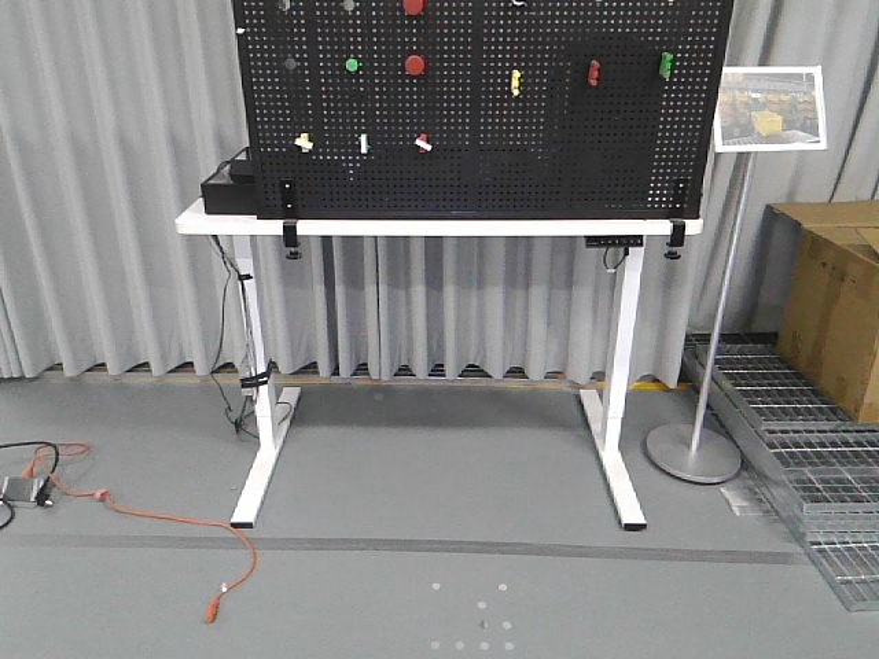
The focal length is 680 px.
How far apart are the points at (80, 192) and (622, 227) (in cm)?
180.8
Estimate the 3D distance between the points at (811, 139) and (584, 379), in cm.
108.4
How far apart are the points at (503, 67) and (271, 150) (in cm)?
51.4
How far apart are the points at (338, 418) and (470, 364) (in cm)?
52.4
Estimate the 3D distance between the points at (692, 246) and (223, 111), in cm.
158.5
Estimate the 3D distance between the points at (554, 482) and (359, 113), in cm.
118.1
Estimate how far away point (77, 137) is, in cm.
216.1
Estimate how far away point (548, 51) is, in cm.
137.0
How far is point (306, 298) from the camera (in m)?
2.423
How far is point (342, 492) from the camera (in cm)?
197.3
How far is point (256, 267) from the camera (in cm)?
183.8
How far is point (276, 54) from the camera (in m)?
1.374
